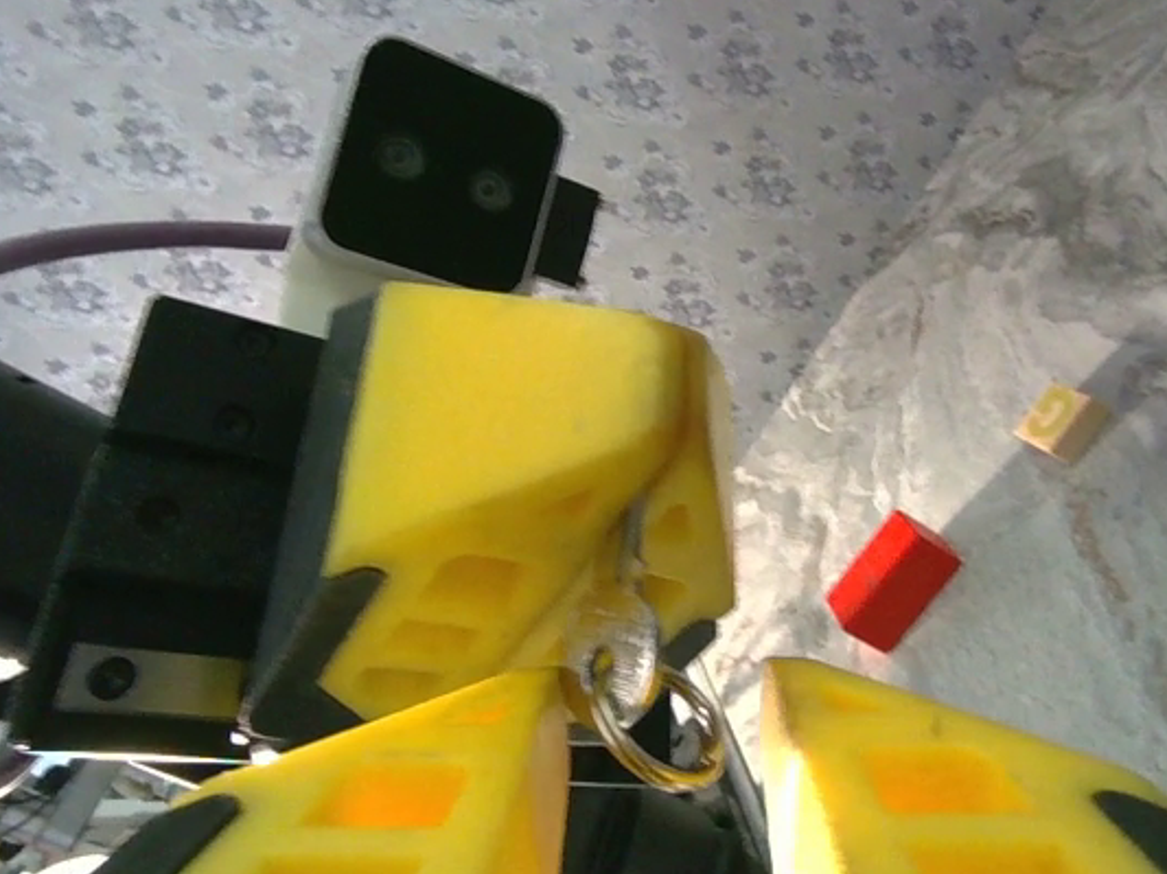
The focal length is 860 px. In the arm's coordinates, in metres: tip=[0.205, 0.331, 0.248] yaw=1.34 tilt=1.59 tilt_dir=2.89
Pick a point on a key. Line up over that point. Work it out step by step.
Key: at (636, 585)
Spot straight below the gripper: (667, 703)
Error right in the picture ≈ 0.009 m (measured in the arm's xy plane; from this camera angle, the point appears left of the landing spot)
Error up in the picture ≈ 0.002 m
Picture right, in the arm's axes = (cos(yaw), sin(yaw)) = (cos(1.34), sin(1.34)) = (0.229, 0.973)
Picture up, in the arm's axes = (-sin(yaw), cos(yaw)) = (-0.973, 0.229)
Move = error right × picture right + error up × picture up = 0.009 × (0.229, 0.973) + 0.002 × (-0.973, 0.229) = (0.000, 0.009) m
Goal = tip + move = (0.205, 0.331) + (0.000, 0.009) = (0.205, 0.340) m
Length of the move = √(0.000² + 0.009²) = 0.009 m
Lined up before moving (within 0.02 m)? 0.009 < 0.02, so yes
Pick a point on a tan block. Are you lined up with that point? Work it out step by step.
Tan block: at (1062, 423)
Spot straight below the gripper: (667, 703)
Error right in the picture ≈ 0.024 m
Error up in the picture ≈ 0.266 m
Picture right, in the arm's axes = (cos(yaw), sin(yaw)) = (cos(1.34), sin(1.34)) = (0.229, 0.973)
Picture up, in the arm's axes = (-sin(yaw), cos(yaw)) = (-0.973, 0.229)
Move = error right × picture right + error up × picture up = 0.024 × (0.229, 0.973) + 0.266 × (-0.973, 0.229) = (-0.253, 0.084) m
Goal = tip + move = (0.205, 0.331) + (-0.253, 0.084) = (-0.048, 0.415) m
Length of the move = √((-0.253)² + 0.084²) = 0.267 m
Lined up (within 0.02 m)? 0.267 ≥ 0.02, so no
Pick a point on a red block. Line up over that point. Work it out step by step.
Red block: at (896, 579)
Spot straight below the gripper: (667, 703)
Error right in the picture ≈ -0.079 m (measured in the arm's xy plane; from this camera angle, the point appears right of the landing spot)
Error up in the picture ≈ 0.260 m
Picture right, in the arm's axes = (cos(yaw), sin(yaw)) = (cos(1.34), sin(1.34)) = (0.229, 0.973)
Picture up, in the arm's axes = (-sin(yaw), cos(yaw)) = (-0.973, 0.229)
Move = error right × picture right + error up × picture up = -0.079 × (0.229, 0.973) + 0.260 × (-0.973, 0.229) = (-0.271, -0.017) m
Goal = tip + move = (0.205, 0.331) + (-0.271, -0.017) = (-0.066, 0.314) m
Length of the move = √((-0.271)² + (-0.017)²) = 0.272 m
Lined up before moving (within 0.02 m)? 0.272 ≥ 0.02, so no
